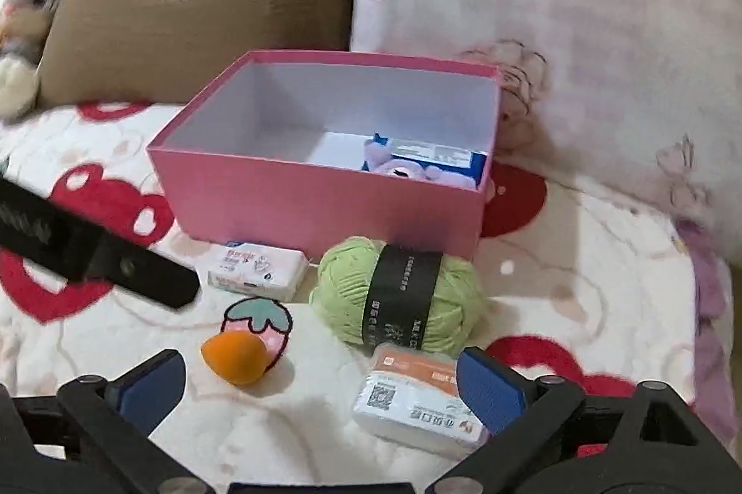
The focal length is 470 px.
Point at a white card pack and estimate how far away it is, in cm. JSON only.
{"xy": [418, 407], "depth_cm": 26.9}
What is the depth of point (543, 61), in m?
0.387
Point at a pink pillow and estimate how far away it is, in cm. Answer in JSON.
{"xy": [575, 4], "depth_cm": 33.8}
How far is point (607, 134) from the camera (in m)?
0.380
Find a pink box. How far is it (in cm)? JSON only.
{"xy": [324, 198], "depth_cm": 34.3}
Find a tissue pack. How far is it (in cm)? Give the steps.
Location: (256, 270)
Edges: (253, 296), (261, 245)
Span in pixels = √((261 - 253)² + (296 - 245)²) = 52 px
Actual span ≈ 4.5 cm
Depth = focal length × actual span / span in pixels = 470 × 4.5 / 52 = 40.7 cm
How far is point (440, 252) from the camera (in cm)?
32.0
